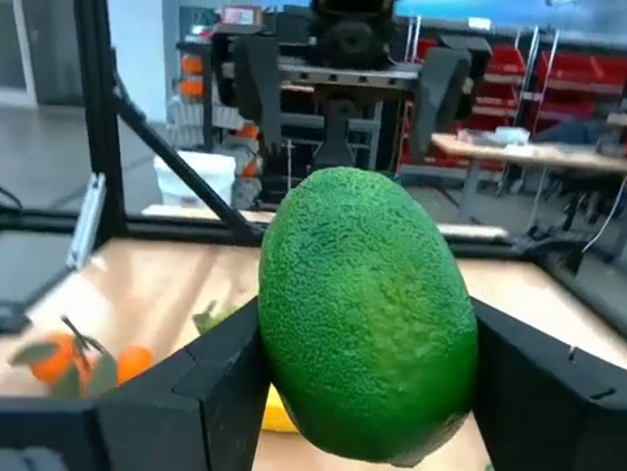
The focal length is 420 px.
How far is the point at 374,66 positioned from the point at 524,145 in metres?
2.726

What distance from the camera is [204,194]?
67.9 cm

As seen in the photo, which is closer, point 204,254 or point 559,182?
point 204,254

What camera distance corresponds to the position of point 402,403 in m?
0.075

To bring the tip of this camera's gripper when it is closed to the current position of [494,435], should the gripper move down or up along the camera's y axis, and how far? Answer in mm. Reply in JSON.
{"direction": "down", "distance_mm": 20}

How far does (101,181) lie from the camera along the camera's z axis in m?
0.653

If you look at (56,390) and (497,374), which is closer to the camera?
(497,374)

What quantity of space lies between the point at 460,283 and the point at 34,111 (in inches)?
256.23

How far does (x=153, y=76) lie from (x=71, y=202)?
222.4cm

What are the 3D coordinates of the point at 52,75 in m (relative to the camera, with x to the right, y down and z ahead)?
(-3.172, -1.947, 5.136)

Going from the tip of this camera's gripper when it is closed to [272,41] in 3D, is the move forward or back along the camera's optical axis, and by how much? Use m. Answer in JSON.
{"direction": "forward", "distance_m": 0.150}

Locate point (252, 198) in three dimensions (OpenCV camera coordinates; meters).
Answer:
(-0.440, -0.270, 3.075)

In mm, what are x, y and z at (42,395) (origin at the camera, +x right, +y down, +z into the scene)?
(-238, 141, 370)

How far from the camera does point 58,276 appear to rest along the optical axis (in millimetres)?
567

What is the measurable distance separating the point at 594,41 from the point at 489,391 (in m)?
5.348

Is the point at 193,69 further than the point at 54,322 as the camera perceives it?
Yes

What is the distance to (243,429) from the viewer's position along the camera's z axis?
7.8 cm

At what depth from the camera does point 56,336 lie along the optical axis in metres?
0.378

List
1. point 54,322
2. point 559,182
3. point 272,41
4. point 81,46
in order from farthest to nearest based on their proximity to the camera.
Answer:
1. point 559,182
2. point 81,46
3. point 54,322
4. point 272,41

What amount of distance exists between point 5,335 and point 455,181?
4.225 metres

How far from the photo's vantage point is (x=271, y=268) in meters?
0.086

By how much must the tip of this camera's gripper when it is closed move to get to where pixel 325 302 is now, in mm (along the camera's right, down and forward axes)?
(-10, -7, -31)

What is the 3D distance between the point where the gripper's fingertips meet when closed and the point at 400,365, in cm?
3.4

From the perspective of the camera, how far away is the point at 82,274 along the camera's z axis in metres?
0.580

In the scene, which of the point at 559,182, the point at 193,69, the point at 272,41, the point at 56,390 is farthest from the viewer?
the point at 559,182

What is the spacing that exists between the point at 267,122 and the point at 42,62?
606.9 cm

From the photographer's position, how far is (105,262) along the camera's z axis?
24.34 inches
